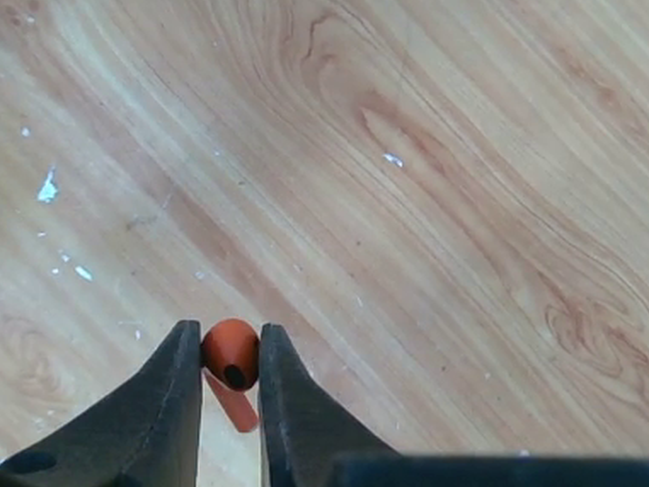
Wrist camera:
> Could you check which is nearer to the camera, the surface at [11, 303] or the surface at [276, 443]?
The surface at [276, 443]
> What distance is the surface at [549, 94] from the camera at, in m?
0.310 meters
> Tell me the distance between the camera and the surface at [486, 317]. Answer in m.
0.312 meters
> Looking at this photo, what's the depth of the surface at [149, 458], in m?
0.074 meters
